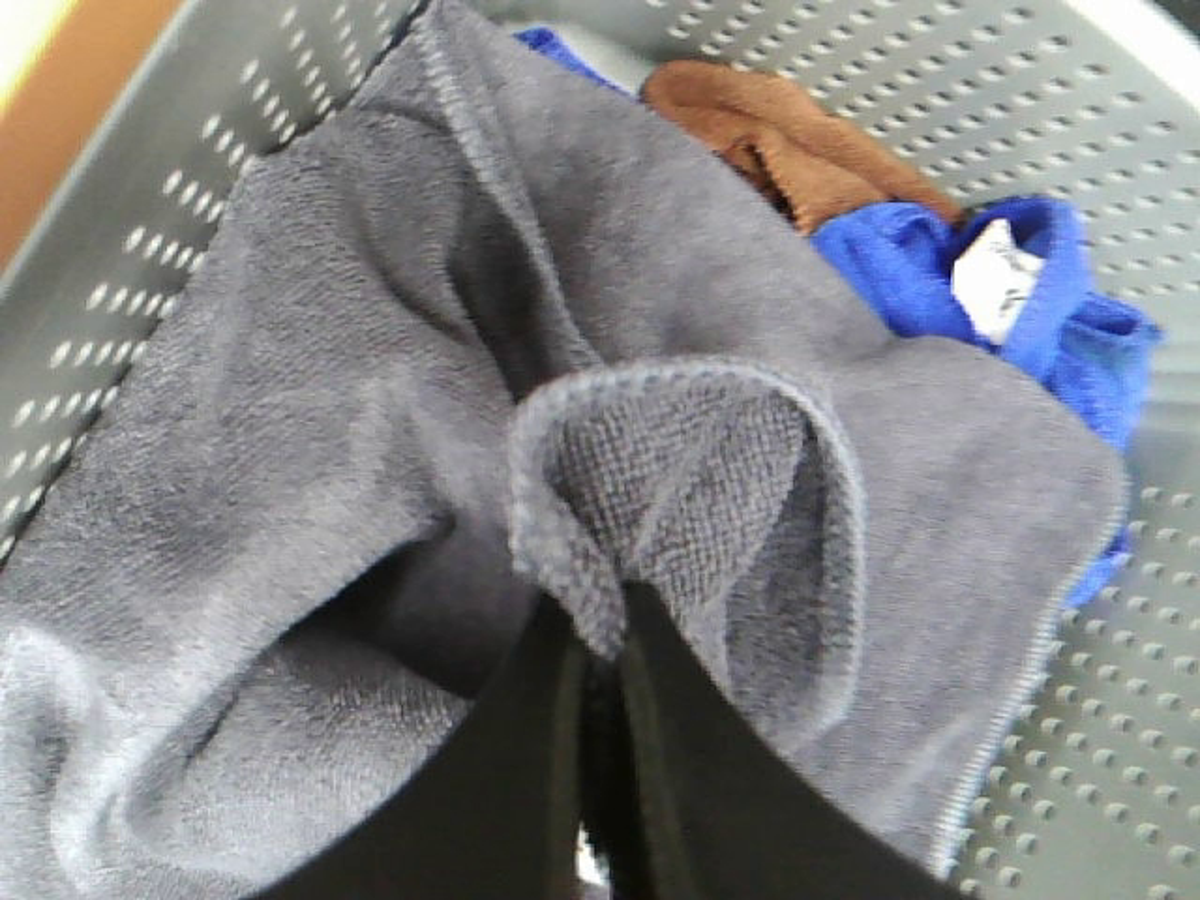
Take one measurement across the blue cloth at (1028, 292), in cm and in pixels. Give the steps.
Physical span ≈ 9.4 cm
Edges: (864, 206), (1148, 355)
Span in pixels = √((1148 - 864)² + (355 - 206)²) = 321 px
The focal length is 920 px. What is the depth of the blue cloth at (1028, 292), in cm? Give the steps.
Depth = focal length · physical span / span in pixels = 920 · 9.4 / 321 = 26.9 cm
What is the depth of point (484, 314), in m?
0.19
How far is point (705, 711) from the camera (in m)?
0.09
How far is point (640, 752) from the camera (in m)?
0.08
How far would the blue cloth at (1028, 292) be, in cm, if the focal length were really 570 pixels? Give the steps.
Depth = focal length · physical span / span in pixels = 570 · 9.4 / 321 = 16.7 cm
